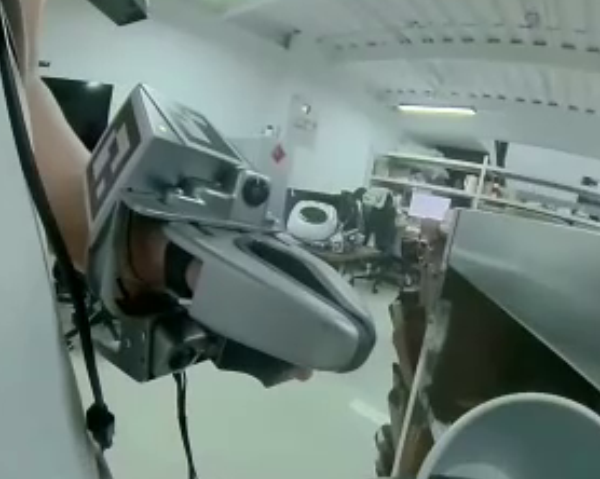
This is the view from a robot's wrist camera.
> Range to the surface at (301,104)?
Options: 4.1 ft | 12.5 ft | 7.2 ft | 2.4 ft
12.5 ft
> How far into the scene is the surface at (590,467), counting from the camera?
0.2 ft
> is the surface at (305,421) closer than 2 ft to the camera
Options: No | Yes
No
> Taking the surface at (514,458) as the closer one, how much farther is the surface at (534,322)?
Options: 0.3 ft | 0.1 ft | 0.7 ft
0.3 ft
